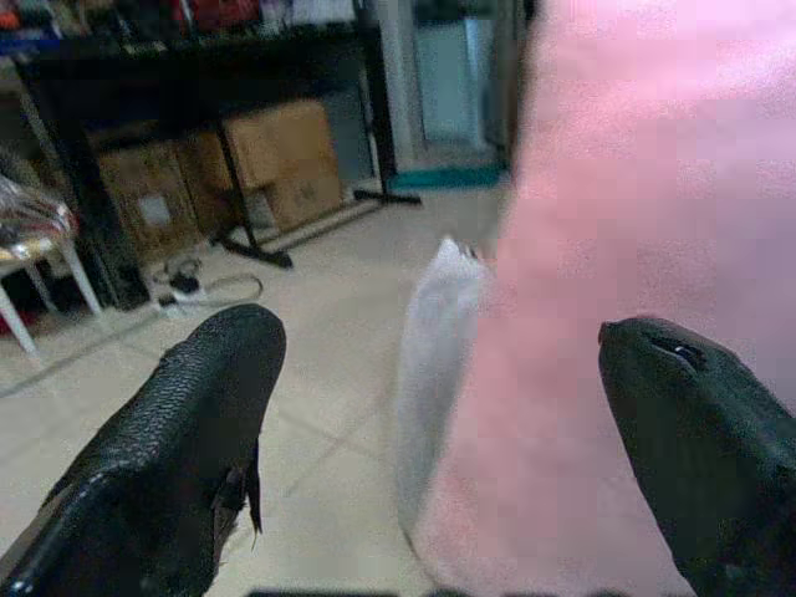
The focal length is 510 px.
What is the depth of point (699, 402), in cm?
7.2
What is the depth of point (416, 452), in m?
0.618
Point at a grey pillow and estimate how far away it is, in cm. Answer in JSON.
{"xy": [435, 361], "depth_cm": 55.6}
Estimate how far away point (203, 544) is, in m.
0.069
